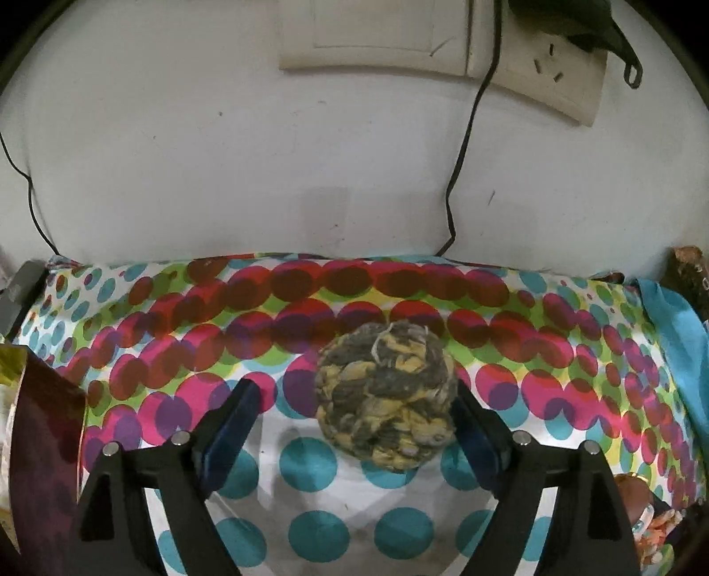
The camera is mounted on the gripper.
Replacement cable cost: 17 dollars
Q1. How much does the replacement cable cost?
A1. 17 dollars

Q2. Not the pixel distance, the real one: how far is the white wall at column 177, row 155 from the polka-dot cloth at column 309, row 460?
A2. I get 17.6 cm.

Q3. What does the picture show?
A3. It shows a rough woven ball between two black gripper fingers on a colourful dotted covering, with a pale wall behind.

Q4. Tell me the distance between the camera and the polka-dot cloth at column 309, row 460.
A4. About 10.0 cm.

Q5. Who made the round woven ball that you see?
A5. I can't tell from the photo who made it.

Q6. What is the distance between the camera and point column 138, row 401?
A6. Close to 11.0 cm.

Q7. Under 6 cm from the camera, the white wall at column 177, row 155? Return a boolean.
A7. false

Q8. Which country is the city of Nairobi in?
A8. Kenya

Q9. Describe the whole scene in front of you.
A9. A round, woven ball in yellowish and dark grey sits between my two black gripper fingers, over a white surface covered in colourful dots. Behind it is a pale wall with electrical fittings and a thin black cable hanging down. Parts of other items show at the left and right edges.

